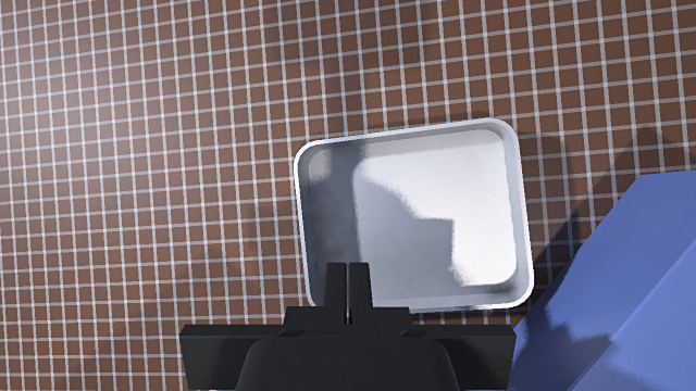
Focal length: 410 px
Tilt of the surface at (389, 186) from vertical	90 degrees
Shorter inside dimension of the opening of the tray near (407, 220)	0.083 m
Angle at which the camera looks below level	80 degrees
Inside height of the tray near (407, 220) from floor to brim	0.021 m
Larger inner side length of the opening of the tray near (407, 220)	0.103 m
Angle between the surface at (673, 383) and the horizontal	0 degrees
